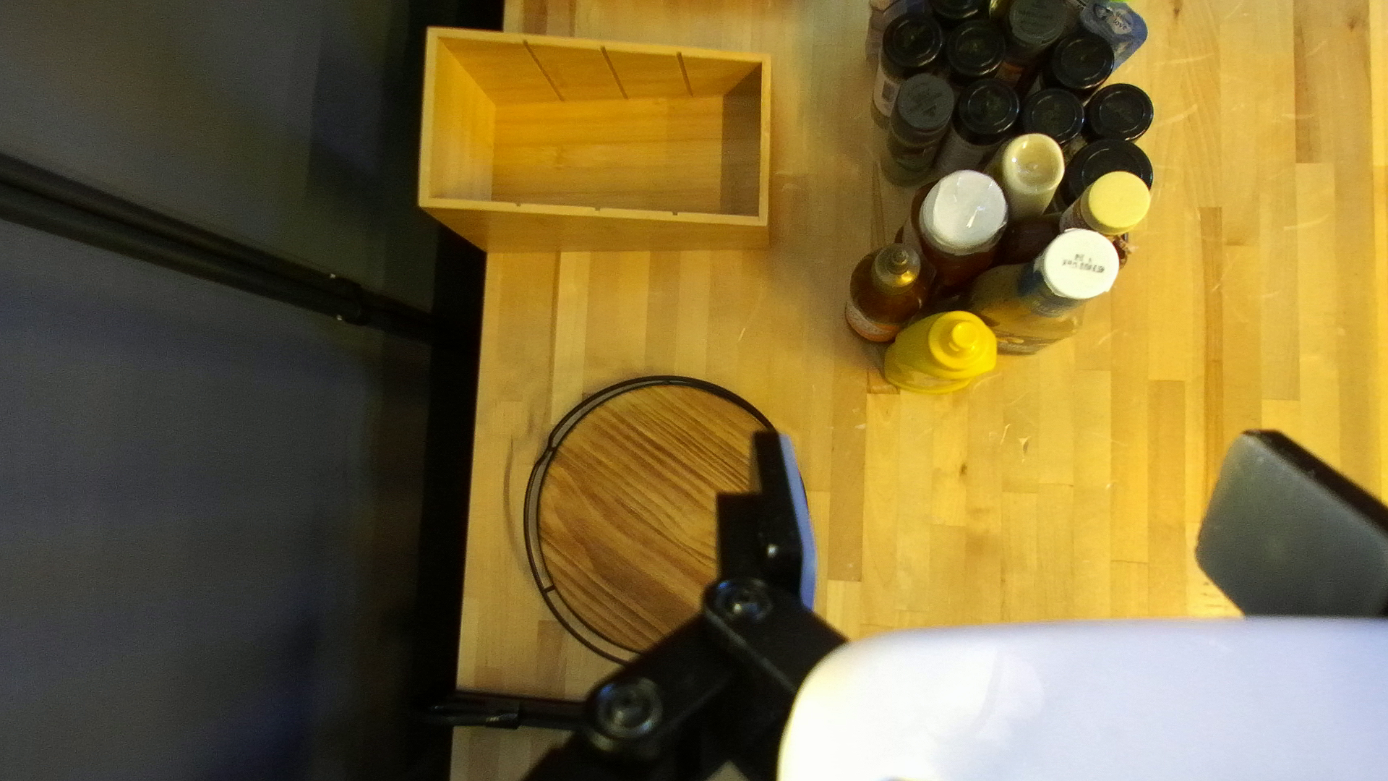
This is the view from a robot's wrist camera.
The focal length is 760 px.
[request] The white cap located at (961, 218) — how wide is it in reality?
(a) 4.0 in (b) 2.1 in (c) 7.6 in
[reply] b
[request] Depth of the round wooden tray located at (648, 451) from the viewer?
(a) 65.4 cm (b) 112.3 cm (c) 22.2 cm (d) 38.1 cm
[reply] a
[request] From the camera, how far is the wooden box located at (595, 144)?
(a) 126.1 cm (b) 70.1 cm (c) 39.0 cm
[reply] b
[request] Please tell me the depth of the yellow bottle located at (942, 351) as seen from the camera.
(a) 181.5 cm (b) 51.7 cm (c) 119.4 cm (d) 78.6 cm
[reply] b
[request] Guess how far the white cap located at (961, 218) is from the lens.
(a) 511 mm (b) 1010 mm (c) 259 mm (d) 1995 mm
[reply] a
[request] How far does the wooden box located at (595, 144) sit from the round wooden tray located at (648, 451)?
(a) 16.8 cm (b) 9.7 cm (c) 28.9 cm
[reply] c
